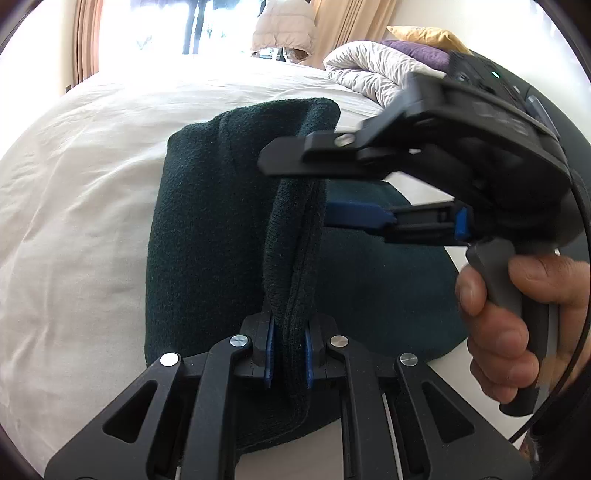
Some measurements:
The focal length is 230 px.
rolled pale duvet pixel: (369, 69)
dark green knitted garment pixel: (206, 236)
